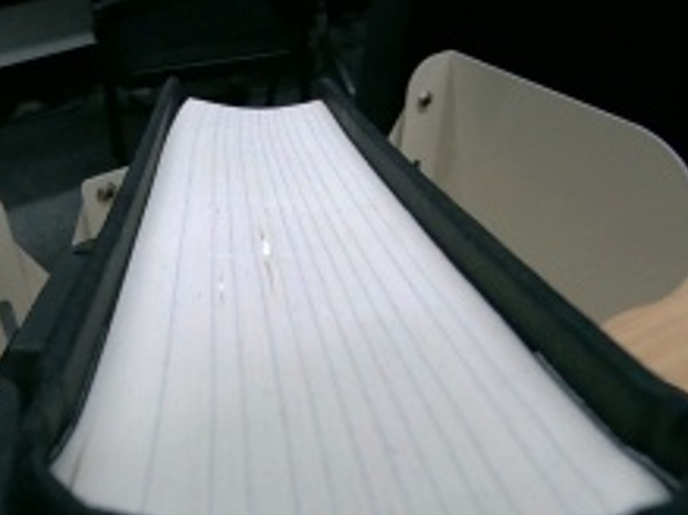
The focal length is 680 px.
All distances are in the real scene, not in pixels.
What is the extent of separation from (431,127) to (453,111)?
1.3 cm

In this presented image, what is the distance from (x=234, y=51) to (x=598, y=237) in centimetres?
125.2

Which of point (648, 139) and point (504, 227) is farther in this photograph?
point (504, 227)

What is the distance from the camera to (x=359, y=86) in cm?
158.4

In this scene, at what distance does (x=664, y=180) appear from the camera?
0.277 metres

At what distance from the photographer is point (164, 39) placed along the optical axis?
4.735ft

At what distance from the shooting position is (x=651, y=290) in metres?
0.297

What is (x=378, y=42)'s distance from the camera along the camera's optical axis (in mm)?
1490

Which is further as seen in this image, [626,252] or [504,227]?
[504,227]

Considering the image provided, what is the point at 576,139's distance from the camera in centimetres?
30.1

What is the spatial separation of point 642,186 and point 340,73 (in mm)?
1832

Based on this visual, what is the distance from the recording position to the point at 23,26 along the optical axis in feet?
5.588

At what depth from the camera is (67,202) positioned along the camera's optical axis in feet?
5.512

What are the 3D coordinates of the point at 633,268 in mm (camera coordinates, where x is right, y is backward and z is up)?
(114, -301, -5)

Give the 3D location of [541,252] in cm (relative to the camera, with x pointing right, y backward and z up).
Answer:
(8.8, -33.5, 0.1)

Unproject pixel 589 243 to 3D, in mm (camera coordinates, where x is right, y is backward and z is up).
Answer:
(101, -312, 5)

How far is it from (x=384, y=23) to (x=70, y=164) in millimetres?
933

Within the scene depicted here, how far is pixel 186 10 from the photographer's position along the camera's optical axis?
5.170ft

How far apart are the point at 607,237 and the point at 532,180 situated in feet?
0.138

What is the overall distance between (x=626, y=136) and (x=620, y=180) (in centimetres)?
1.8
